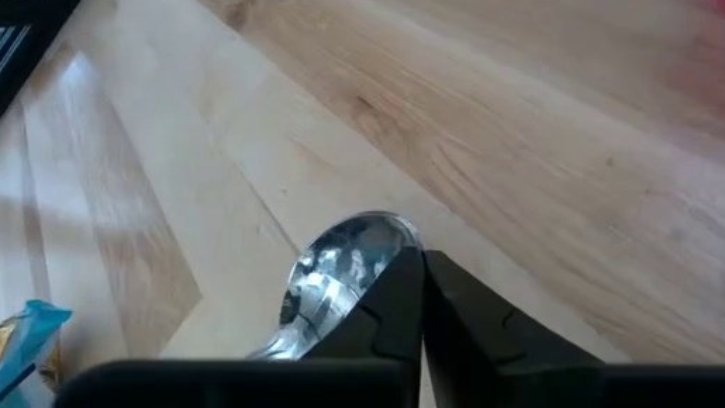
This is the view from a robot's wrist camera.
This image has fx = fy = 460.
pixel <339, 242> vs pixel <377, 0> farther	pixel <377, 0>
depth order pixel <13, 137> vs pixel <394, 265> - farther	pixel <13, 137>
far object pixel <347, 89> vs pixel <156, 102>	pixel <156, 102>
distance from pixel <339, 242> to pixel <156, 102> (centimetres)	19
